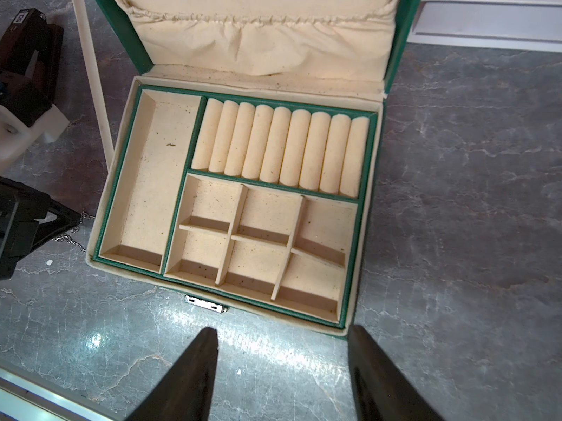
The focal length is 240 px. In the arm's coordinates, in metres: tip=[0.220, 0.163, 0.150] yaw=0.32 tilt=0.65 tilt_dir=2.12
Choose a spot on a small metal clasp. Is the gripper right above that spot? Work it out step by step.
Small metal clasp: pixel (204, 304)
Spot straight below the gripper: (300, 295)
Gap right in the image ≈ -0.075 m
Gap up in the image ≈ -0.008 m
Image right, in the arm's axes = (cos(yaw), sin(yaw)) = (cos(0.32), sin(0.32)) = (0.949, 0.315)
Image up, in the arm's axes = (-sin(yaw), cos(yaw)) = (-0.315, 0.949)
Move = gap right × image right + gap up × image up = -0.075 × (0.949, 0.315) + (-0.008) × (-0.315, 0.949) = (-0.069, -0.031) m
New position = tip + move = (0.220, 0.163) + (-0.069, -0.031) = (0.151, 0.132) m
Length of the move = √((-0.069)² + (-0.031)²) = 0.076 m
Lined up (within 0.02 m)? 0.076 ≥ 0.02, so no
